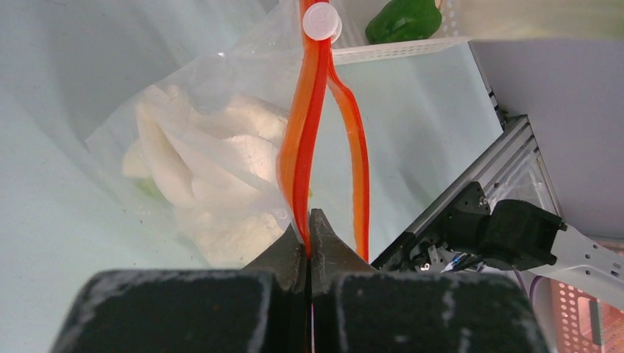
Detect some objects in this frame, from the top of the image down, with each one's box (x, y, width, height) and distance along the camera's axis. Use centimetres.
1. green bell pepper: [365, 0, 77, 44]; 40.0 cm
2. white plastic basket: [330, 0, 140, 65]; 43.2 cm
3. white vegetable: [121, 140, 30, 39]; 30.9 cm
4. white vegetable: [174, 209, 109, 59]; 34.6 cm

